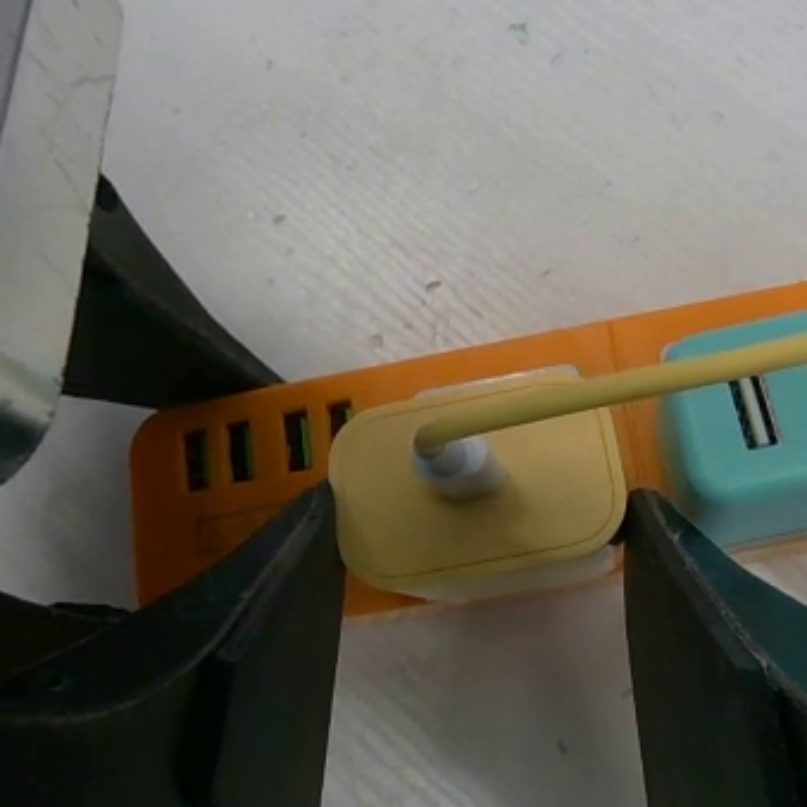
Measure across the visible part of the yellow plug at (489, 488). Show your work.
Physical size ≈ 4.2 cm
Edges: (338, 514), (622, 467)
Size in pixels = √((622 - 338)² + (514 - 467)²) = 288 px
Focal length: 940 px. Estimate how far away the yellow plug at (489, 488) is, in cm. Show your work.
Depth = focal length × physical size / size in pixels = 940 × 4.2 / 288 = 13.7 cm
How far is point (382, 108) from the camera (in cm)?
23.8
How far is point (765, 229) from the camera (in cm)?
21.5
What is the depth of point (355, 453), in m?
0.14
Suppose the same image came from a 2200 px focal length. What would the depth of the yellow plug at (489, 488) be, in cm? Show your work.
Depth = focal length × physical size / size in pixels = 2200 × 4.2 / 288 = 32.1 cm
